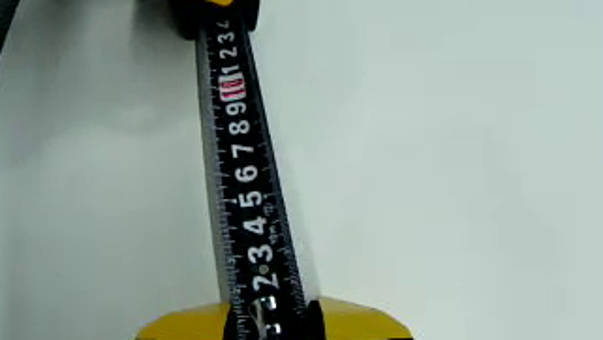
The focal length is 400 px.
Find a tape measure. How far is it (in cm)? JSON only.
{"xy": [252, 235], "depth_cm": 12.8}
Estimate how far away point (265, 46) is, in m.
0.19
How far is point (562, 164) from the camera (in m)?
0.14
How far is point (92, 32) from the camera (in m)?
0.20
